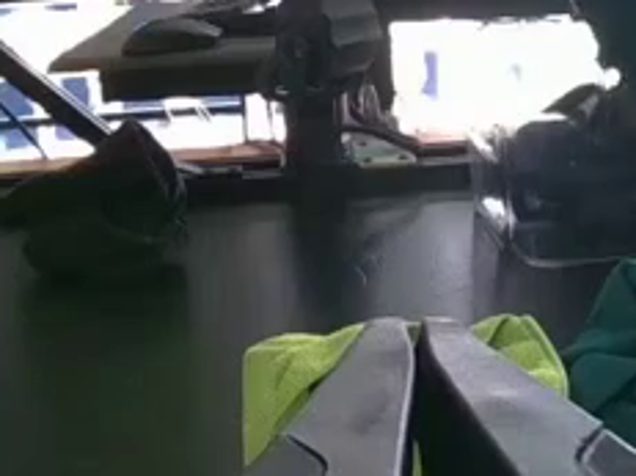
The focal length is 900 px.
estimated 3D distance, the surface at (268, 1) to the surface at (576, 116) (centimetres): 76.9
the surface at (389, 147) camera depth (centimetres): 79.1
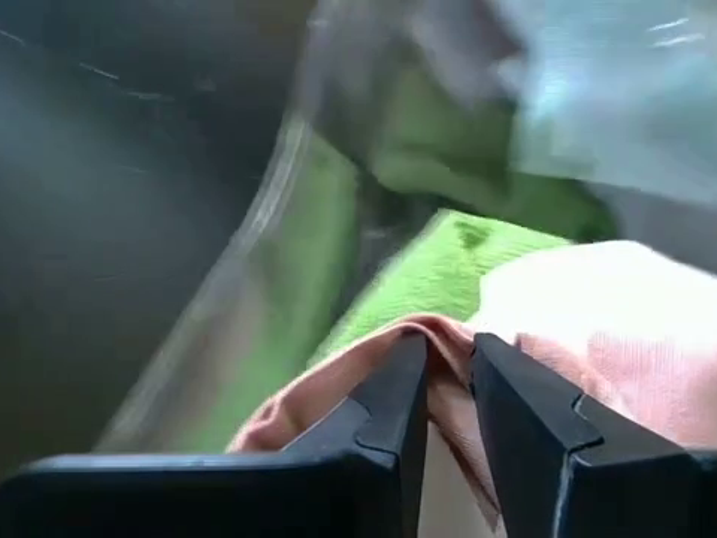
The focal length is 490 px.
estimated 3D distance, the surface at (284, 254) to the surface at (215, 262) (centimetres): 2.3
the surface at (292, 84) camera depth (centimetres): 18.6
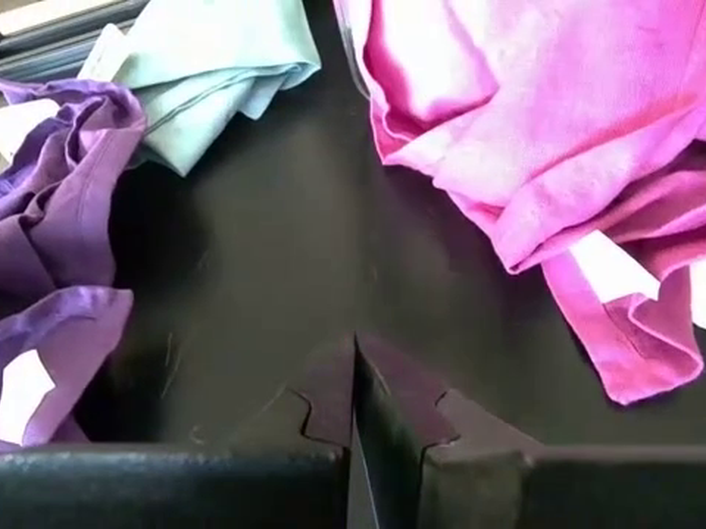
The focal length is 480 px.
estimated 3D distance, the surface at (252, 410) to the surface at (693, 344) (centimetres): 15.9
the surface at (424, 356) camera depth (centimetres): 19.3
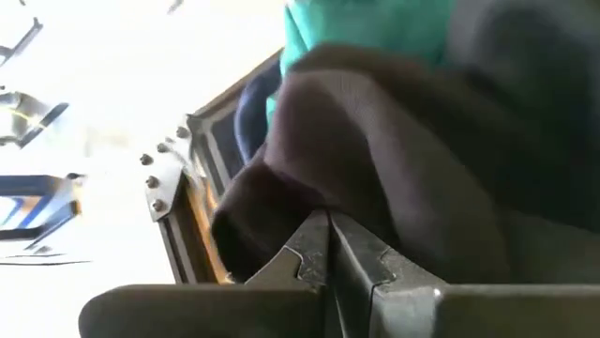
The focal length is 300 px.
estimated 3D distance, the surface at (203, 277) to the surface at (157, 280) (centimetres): 5.4
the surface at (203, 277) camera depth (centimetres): 22.6
